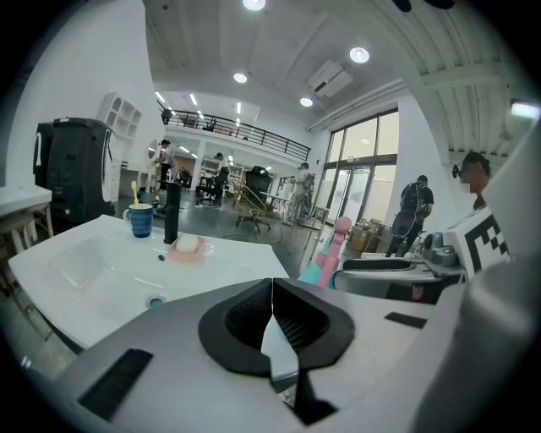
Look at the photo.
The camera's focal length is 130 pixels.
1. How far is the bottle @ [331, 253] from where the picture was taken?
0.12 m
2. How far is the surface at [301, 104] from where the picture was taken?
4.50 m
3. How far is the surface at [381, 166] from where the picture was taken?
2.99 m
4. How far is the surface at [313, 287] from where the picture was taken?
0.08 m
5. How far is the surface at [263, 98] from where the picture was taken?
4.39 m
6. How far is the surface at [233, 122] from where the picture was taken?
4.78 m
